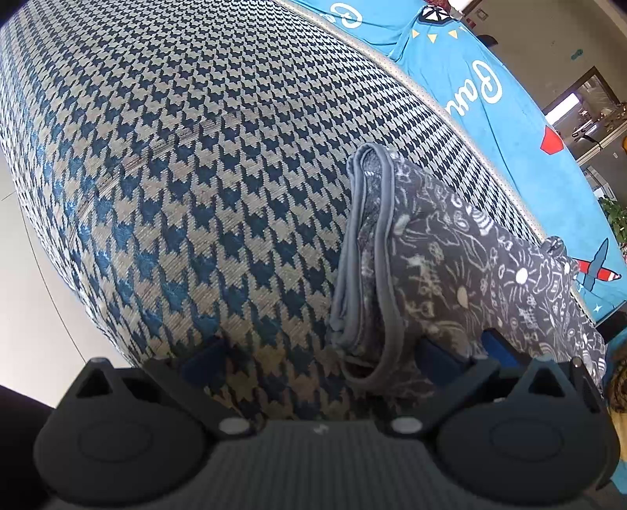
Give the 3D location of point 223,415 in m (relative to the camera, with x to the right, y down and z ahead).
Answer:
(-0.024, 0.036, 0.063)

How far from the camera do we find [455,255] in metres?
0.201

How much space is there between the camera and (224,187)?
17.3 centimetres

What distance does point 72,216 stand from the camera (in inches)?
5.26

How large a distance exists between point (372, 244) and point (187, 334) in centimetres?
11.9

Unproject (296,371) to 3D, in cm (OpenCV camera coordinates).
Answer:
(-1.3, 5.5, 15.2)

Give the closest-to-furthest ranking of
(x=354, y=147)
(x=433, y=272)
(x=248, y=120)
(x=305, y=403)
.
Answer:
(x=305, y=403) < (x=433, y=272) < (x=248, y=120) < (x=354, y=147)

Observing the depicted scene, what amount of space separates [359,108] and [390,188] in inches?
7.32

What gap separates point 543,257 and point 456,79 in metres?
0.366

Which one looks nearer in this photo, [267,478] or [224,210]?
[267,478]

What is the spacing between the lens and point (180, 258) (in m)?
0.147

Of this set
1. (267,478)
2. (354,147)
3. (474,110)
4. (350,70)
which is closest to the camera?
(267,478)

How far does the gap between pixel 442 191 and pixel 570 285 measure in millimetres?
282

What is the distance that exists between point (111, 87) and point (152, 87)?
0.039 metres

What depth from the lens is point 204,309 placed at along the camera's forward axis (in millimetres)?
146

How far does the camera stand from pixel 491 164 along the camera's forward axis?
44.6 cm

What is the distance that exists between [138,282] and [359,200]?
0.483 ft

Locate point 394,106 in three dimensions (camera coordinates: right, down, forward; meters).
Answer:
(0.105, -0.233, 0.359)

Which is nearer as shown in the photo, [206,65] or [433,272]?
[433,272]

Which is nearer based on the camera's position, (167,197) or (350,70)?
(167,197)

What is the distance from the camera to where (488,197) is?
38.4 cm

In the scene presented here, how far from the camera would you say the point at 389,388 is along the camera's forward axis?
15.2cm

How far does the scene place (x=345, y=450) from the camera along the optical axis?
1.98 inches
